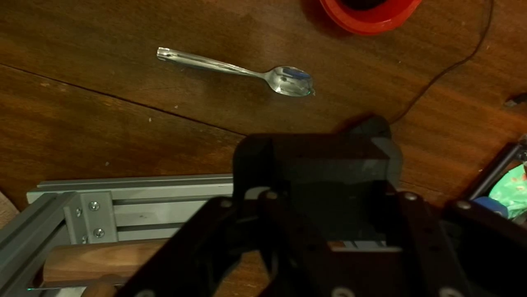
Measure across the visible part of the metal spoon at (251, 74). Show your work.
Real size ~ 20.4 cm
Endpoints: (160, 59), (312, 85)
Apparent size = sqrt((312 - 160)**2 + (85 - 59)**2) = 154 px
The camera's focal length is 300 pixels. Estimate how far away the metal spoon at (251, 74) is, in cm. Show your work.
Depth = focal length * real size / apparent size = 300 * 20.4 / 154 = 39.7 cm
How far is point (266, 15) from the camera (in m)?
0.40
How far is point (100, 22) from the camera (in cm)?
37.1
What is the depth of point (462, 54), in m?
0.46
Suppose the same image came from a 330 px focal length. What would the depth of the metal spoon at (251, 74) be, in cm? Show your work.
Depth = focal length * real size / apparent size = 330 * 20.4 / 154 = 43.7 cm
